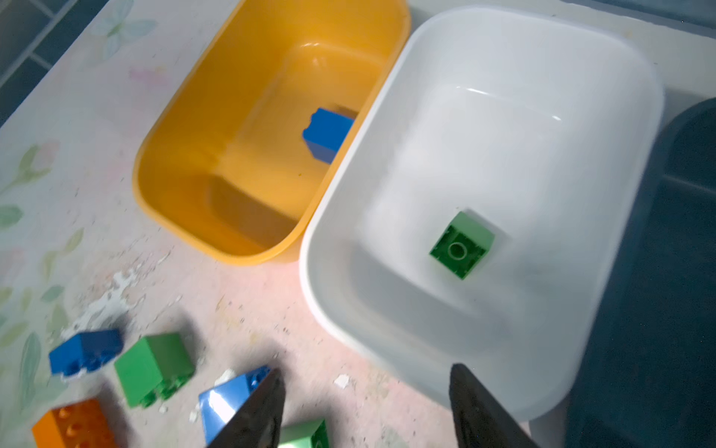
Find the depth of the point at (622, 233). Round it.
The point at (622, 233) has a depth from the camera of 14 centimetres.

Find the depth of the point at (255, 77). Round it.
The point at (255, 77) has a depth from the camera of 26 centimetres.

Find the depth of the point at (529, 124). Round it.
The point at (529, 124) has a depth from the camera of 22 centimetres.

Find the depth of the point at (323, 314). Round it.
The point at (323, 314) has a depth from the camera of 15 centimetres.

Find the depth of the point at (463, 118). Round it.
The point at (463, 118) has a depth from the camera of 23 centimetres.

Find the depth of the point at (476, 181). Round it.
The point at (476, 181) has a depth from the camera of 22 centimetres.

